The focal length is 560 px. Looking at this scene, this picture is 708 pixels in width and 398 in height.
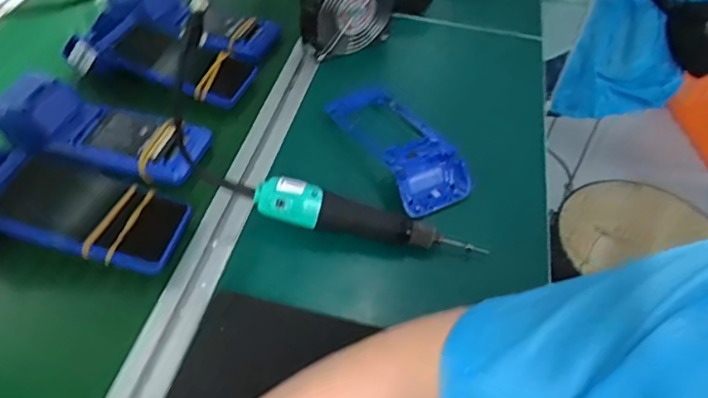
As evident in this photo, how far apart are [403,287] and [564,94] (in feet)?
2.565

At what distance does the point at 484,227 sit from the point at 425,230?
7.80 inches

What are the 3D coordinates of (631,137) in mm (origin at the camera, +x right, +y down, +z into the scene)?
(759, -169, 1529)

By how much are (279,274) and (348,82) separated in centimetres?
28.1

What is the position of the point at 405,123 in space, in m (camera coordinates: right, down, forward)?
(0.059, -0.085, 0.631)

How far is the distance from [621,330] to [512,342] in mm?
52

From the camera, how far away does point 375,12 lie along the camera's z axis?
2.351ft

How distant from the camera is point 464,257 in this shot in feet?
1.763

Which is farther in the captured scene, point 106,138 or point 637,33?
point 637,33

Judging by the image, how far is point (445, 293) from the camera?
535 mm

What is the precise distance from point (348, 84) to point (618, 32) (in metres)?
0.709

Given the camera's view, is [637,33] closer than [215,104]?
No

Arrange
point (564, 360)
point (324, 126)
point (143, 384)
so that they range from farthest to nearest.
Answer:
point (324, 126)
point (143, 384)
point (564, 360)

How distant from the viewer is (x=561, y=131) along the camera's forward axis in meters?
1.455

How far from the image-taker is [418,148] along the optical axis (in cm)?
59.7

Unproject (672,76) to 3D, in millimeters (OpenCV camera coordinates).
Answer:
(659, -253, 1155)

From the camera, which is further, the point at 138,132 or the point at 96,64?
the point at 96,64

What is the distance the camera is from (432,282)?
0.532 metres

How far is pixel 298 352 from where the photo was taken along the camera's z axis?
1.496 feet

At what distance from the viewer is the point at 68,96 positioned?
60.1cm

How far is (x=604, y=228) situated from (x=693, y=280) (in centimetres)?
71.4

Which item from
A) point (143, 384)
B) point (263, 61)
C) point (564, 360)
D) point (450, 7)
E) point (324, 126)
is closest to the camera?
point (564, 360)

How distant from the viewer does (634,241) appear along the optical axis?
0.878m
